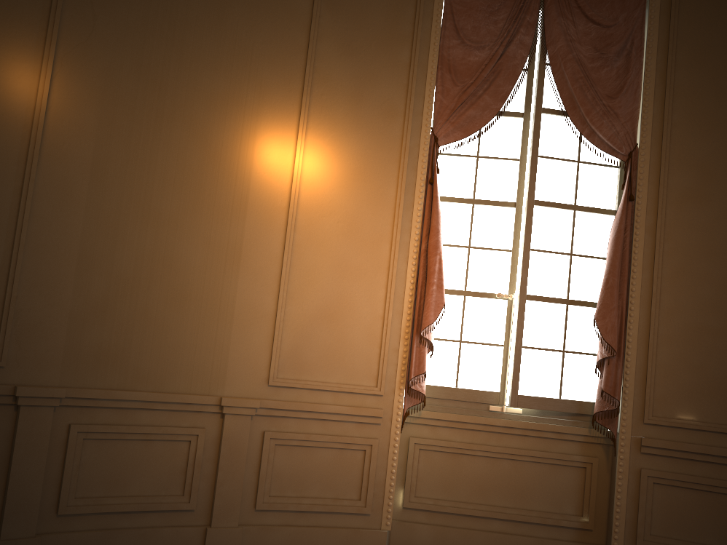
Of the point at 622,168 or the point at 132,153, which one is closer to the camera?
the point at 132,153

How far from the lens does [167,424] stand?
11.6 ft

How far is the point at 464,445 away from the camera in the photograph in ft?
13.4

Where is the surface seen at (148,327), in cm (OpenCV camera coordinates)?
(-116, 30, 353)

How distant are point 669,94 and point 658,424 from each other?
6.64 feet

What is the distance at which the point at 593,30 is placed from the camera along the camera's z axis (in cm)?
418

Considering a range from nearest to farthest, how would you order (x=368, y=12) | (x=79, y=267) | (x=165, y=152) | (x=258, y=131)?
(x=79, y=267) < (x=165, y=152) < (x=258, y=131) < (x=368, y=12)

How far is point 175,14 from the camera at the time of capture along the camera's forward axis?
3.71 meters

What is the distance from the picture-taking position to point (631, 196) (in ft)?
12.9

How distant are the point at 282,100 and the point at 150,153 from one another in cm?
85

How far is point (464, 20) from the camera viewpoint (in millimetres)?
4247

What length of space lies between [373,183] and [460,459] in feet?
6.06

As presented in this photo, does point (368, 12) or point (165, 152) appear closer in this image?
point (165, 152)

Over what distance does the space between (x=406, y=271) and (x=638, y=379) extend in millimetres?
1539

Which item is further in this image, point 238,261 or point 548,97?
point 548,97

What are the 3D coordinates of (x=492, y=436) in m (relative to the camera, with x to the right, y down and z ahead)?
(0.83, 1.06, 4.09)

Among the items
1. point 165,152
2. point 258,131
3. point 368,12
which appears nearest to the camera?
point 165,152

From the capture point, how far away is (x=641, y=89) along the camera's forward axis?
406 cm

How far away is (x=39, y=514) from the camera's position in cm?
319

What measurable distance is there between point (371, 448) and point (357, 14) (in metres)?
2.70

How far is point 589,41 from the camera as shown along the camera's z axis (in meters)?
4.18

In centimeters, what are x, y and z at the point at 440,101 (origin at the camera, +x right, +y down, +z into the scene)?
(49, -110, 418)

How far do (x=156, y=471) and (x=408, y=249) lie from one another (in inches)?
76.0
